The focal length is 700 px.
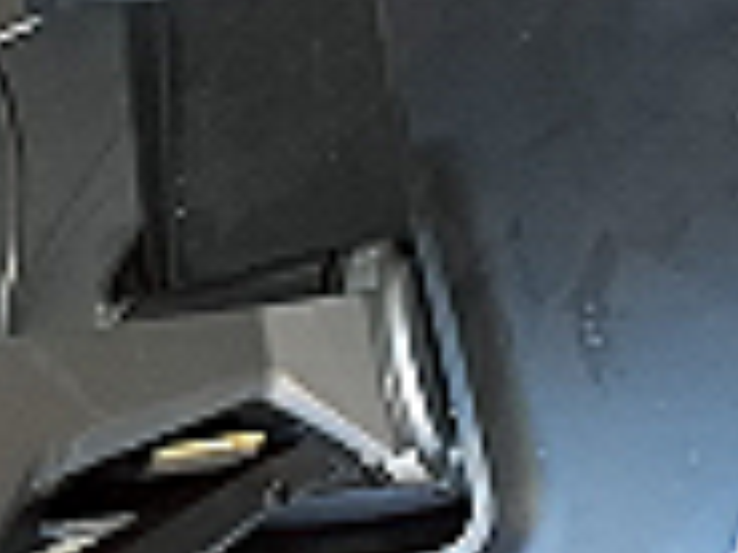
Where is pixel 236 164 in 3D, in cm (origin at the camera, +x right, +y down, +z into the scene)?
(-9.4, -7.9, 48.7)

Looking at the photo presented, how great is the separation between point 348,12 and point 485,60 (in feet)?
0.41

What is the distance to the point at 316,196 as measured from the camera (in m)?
0.46

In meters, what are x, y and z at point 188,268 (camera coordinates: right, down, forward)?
(-0.126, -0.006, 0.481)

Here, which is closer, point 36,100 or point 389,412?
point 389,412

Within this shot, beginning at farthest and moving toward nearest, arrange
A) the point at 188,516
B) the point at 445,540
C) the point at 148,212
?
the point at 148,212, the point at 445,540, the point at 188,516

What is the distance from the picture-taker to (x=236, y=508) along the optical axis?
223 mm

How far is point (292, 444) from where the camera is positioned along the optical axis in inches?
10.66

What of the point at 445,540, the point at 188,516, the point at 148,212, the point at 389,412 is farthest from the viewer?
the point at 148,212

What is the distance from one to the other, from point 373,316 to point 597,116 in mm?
177

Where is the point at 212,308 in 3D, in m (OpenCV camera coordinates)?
(-0.082, 0.017, 0.362)

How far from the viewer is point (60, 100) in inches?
19.92

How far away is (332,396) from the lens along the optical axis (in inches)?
10.89

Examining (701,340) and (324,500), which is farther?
(324,500)

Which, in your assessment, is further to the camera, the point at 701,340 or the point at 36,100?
the point at 36,100

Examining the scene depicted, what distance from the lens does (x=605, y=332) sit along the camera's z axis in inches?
14.87

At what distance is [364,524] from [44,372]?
0.33 metres

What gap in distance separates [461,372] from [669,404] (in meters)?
0.10

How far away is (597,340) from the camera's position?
14.90 inches

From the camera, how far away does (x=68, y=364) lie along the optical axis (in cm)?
15.3

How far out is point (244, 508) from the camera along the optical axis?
0.745ft

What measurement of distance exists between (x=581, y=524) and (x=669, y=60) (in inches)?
9.82
